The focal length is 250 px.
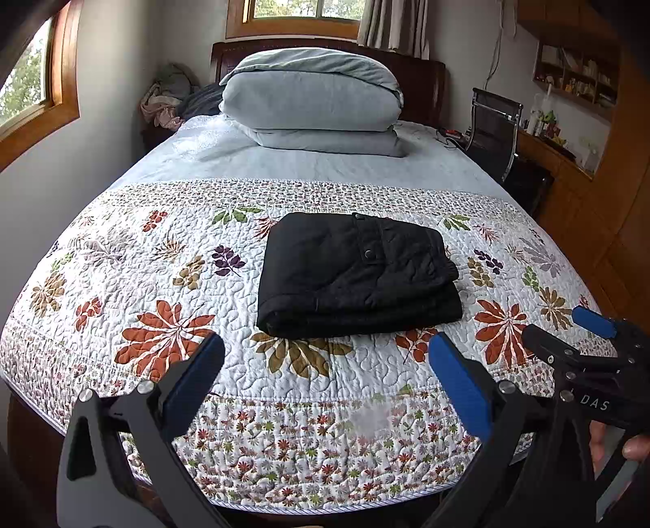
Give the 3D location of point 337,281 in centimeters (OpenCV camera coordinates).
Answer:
(1.6, 2.2, 37.6)

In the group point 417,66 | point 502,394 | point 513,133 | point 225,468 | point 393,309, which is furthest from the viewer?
point 417,66

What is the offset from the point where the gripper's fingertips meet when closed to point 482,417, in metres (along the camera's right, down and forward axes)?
(0.050, 0.014, -0.073)

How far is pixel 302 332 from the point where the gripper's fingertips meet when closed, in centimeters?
23.1

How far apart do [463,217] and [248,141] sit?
2.968 feet

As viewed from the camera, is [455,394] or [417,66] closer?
[455,394]

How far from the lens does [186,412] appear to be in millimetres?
69

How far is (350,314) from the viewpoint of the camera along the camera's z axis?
0.34 m

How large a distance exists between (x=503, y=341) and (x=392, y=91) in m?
1.00

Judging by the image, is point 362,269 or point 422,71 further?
point 422,71

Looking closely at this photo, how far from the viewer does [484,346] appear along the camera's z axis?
0.36 m

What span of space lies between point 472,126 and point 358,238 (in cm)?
161.5

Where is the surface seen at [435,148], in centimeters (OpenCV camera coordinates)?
(61.2, -66.6, 119.4)

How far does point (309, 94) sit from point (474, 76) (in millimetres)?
1851

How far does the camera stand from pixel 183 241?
0.49 metres

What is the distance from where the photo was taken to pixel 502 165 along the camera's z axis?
1.15 m

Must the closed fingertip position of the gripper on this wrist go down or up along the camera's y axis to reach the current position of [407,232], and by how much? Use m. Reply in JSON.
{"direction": "up", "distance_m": 0.097}

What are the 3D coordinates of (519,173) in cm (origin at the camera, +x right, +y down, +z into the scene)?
(124.7, -60.4, 117.3)

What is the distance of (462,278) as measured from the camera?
48.5 centimetres

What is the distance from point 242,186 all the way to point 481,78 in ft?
7.61

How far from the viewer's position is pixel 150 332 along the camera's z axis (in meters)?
0.32

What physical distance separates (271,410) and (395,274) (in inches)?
10.86

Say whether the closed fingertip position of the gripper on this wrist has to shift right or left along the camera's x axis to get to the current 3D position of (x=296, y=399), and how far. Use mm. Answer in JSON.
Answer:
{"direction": "left", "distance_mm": 40}

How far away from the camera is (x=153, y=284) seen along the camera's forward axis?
389mm

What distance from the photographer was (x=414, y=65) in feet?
4.49

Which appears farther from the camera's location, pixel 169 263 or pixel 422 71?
pixel 422 71

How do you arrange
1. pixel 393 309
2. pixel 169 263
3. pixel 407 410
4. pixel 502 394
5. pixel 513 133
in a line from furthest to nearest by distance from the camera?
1. pixel 513 133
2. pixel 169 263
3. pixel 393 309
4. pixel 407 410
5. pixel 502 394
